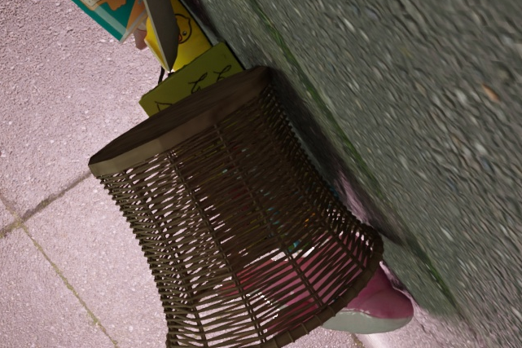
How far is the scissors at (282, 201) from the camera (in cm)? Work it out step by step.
Opposite edges: (296, 149), (296, 253)
Real size parallel to the image plane ≈ 11.2 cm
Size in the image = 253 - 149 = 104 px
Focal length ≈ 750 px
Depth = focal length × real size / size in the image = 750 × 11.2 / 104 = 80.8 cm
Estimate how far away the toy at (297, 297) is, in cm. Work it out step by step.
Opposite edges: (223, 293), (408, 296)
Real size parallel to the image plane ≈ 22.1 cm
Size in the image = √((408 - 223)² + (296 - 293)²) = 185 px
Depth = focal length × real size / size in the image = 750 × 22.1 / 185 = 89.6 cm
